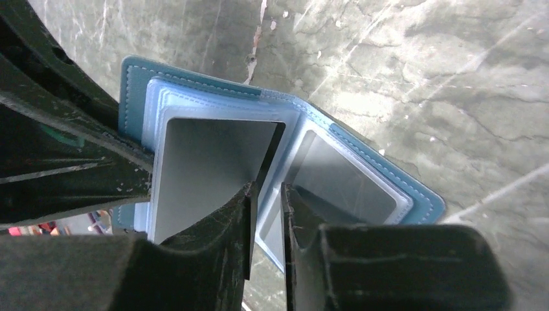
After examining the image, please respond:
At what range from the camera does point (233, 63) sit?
16.4cm

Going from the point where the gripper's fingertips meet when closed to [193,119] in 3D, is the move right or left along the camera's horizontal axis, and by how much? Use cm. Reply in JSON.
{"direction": "left", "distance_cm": 2.8}

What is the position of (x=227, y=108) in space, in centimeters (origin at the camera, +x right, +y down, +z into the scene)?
(-2.2, -1.9, 11.8)

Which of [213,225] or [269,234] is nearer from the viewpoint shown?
[213,225]

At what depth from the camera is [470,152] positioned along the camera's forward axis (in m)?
0.101

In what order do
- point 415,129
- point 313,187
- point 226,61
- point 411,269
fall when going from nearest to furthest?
point 411,269, point 415,129, point 313,187, point 226,61

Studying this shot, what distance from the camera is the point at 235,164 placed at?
140 millimetres

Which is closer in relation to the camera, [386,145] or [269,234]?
[386,145]

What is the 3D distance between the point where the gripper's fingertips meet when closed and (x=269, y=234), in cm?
4.2

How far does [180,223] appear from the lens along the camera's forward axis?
14.0cm

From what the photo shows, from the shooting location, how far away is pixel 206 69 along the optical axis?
0.592ft

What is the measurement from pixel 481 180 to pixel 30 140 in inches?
7.02

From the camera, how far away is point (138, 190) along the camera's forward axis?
0.441 feet

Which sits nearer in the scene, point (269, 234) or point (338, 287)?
point (338, 287)

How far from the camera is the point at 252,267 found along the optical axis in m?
0.204

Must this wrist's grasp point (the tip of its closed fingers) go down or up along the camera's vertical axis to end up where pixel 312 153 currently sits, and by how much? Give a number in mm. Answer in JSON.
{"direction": "up", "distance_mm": 19}

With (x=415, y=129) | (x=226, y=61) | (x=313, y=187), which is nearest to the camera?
(x=415, y=129)

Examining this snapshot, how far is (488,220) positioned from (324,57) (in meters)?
0.092

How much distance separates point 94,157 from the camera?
0.124 m

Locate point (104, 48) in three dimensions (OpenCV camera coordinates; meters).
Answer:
(-0.169, -0.101, 0.268)

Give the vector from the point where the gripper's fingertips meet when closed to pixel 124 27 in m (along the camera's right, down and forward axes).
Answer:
(-0.124, -0.125, 0.084)

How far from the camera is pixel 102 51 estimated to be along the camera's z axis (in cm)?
27.2

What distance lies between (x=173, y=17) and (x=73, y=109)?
0.105 meters

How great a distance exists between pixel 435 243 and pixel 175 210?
12.2 cm

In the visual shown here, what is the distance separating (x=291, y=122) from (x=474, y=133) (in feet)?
0.254

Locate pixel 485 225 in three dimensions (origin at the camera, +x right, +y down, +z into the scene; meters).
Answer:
(0.077, 0.026, 0.103)

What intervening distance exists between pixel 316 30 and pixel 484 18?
0.205 ft
